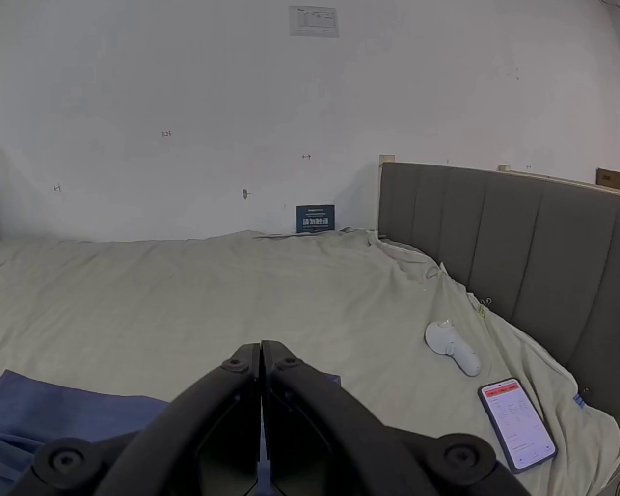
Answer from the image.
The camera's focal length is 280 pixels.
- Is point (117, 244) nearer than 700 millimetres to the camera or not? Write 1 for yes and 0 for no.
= 0
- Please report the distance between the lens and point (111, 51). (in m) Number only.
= 0.824
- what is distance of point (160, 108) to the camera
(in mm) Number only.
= 974
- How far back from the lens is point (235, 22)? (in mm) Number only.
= 912
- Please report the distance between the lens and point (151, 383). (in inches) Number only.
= 14.0
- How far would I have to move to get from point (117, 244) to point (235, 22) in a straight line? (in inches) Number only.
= 43.3
